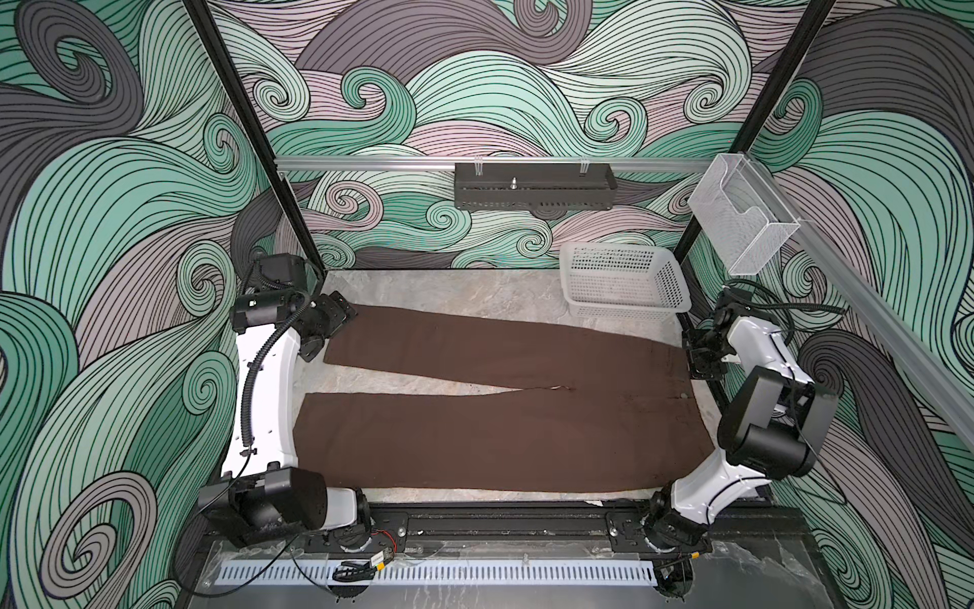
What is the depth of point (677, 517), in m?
0.640
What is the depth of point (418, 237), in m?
1.208
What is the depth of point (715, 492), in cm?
56.3
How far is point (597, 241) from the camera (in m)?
1.219
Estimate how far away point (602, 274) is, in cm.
123.3
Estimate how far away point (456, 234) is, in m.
1.194
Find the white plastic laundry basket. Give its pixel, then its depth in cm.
(599, 282), 121.6 cm
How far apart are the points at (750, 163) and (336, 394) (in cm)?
117.9
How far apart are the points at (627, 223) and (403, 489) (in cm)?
98.7
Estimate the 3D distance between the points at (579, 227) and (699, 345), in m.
0.531
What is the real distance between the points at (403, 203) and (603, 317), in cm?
68.9
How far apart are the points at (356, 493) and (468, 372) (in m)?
0.410
